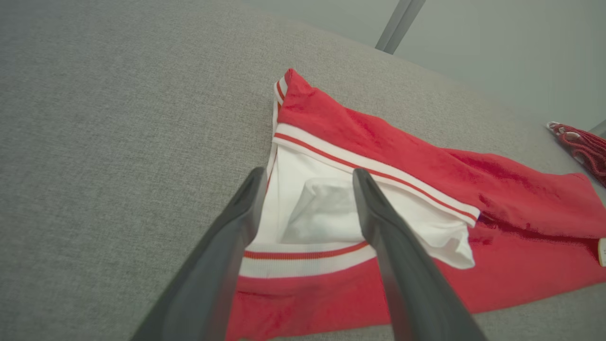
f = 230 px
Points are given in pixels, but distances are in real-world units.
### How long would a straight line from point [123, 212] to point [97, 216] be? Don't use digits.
thirteen millimetres

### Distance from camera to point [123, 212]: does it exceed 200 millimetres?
no

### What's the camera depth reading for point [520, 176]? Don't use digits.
two hundred thirty-two millimetres

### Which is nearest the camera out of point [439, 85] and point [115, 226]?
point [115, 226]

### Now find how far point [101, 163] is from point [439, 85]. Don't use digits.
four hundred forty-one millimetres

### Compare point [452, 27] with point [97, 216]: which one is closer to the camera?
point [97, 216]

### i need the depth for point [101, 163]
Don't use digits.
one hundred forty-three millimetres

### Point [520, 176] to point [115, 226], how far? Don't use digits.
three hundred fifty-two millimetres

